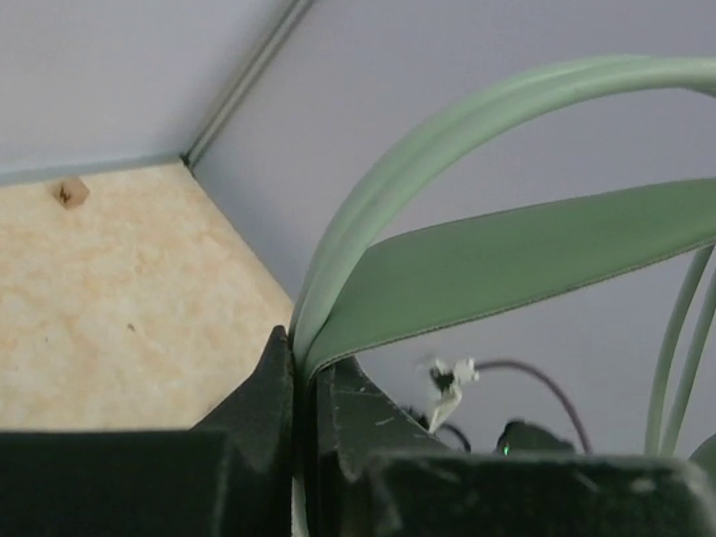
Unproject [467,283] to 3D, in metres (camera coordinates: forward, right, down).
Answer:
(0.121, 0.022, 0.003)

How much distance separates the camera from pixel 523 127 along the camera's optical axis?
0.819 metres

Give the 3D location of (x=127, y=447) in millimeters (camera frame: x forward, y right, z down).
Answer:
(36, -15, 12)

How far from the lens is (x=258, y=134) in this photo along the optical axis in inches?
39.53

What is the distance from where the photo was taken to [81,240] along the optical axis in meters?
0.753

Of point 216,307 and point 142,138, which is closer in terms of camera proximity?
point 216,307

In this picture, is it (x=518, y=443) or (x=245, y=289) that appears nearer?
(x=518, y=443)

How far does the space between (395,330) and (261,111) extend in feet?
3.076

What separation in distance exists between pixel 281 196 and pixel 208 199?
0.430 ft

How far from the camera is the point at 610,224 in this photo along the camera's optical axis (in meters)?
0.126

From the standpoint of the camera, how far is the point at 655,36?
0.729 metres

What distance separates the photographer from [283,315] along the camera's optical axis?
37.20 inches

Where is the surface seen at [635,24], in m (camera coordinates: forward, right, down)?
(0.734, 0.344, -0.305)

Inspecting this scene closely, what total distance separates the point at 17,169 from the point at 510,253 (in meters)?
0.811

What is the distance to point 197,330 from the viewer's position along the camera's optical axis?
799mm

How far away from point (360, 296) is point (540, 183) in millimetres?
760

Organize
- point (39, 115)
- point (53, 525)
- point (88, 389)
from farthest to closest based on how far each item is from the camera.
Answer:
point (39, 115)
point (88, 389)
point (53, 525)

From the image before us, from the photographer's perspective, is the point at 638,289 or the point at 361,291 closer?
the point at 361,291

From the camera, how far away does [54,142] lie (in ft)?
2.519

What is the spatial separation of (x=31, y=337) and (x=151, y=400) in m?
0.156

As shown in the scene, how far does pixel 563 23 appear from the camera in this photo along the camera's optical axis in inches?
30.15

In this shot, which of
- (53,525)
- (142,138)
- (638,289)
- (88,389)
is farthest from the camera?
(142,138)

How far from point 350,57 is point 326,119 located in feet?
0.344
